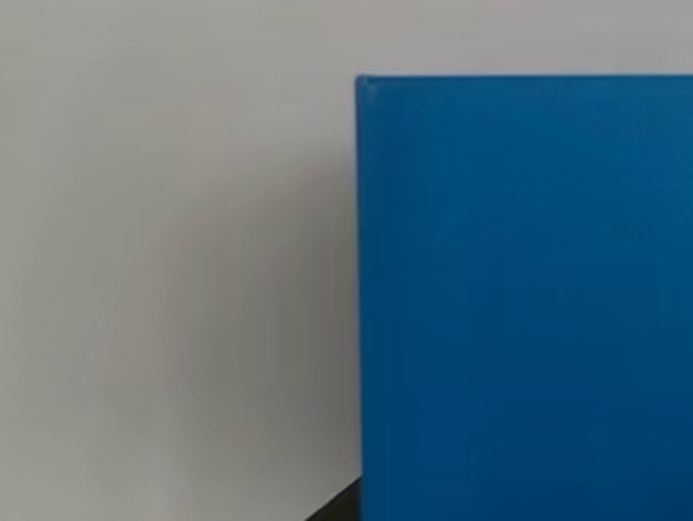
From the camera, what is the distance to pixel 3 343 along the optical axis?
0.415 ft

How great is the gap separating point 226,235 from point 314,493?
36mm

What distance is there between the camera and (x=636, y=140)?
0.07m

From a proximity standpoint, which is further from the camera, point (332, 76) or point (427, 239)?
point (332, 76)

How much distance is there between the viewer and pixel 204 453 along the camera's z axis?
0.394ft

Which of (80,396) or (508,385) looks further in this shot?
(80,396)

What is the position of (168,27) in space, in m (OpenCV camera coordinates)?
(-0.022, -0.030, 0.120)

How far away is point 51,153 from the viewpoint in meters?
0.12

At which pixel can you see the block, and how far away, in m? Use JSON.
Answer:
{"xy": [614, 462], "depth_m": 0.068}

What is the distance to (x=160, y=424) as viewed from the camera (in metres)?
0.12

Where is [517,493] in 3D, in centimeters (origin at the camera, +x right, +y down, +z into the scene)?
(1.4, 1.9, 6.9)

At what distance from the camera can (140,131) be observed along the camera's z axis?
0.12 meters

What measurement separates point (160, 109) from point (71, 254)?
23mm

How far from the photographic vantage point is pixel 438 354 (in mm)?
71

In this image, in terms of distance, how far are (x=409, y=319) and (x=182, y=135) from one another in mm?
59

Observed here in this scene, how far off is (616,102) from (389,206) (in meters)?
0.02

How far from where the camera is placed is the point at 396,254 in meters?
0.07
